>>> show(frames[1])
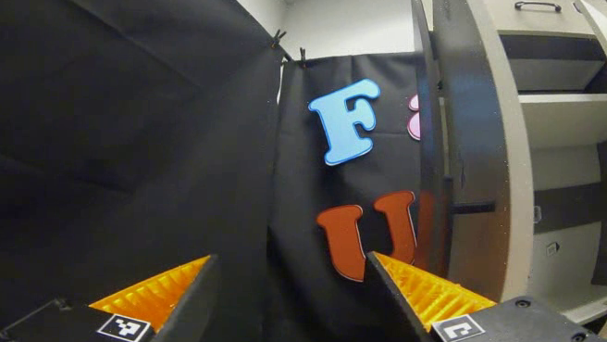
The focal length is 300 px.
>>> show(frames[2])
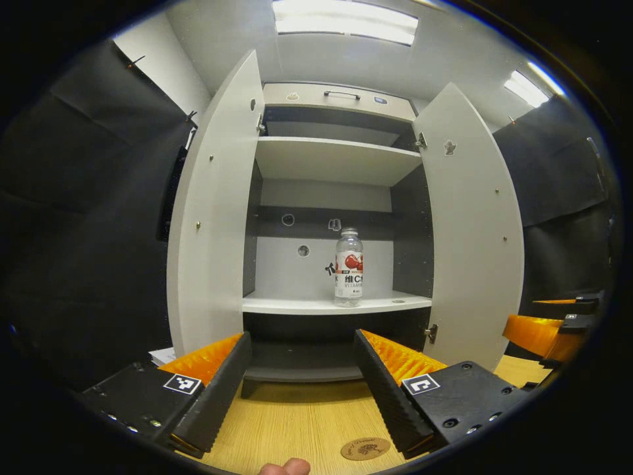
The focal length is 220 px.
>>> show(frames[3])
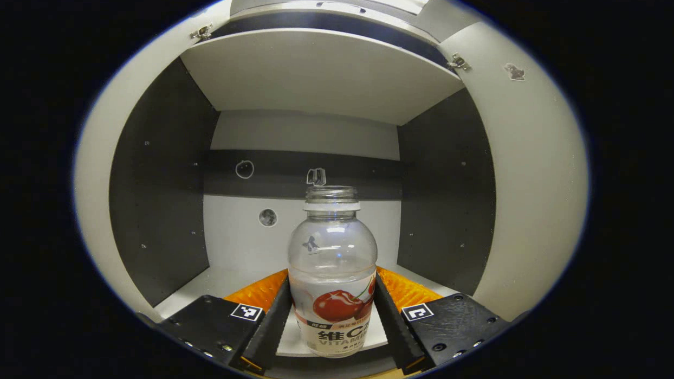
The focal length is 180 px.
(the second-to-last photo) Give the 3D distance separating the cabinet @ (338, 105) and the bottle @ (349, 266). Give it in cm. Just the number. 51.3
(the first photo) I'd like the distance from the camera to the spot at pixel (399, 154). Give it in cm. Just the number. 82.9
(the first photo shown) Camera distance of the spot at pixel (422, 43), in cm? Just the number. 40.9
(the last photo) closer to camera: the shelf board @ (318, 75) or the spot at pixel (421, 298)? spot at pixel (421, 298)
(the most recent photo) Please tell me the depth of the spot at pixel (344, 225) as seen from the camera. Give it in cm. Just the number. 10.3
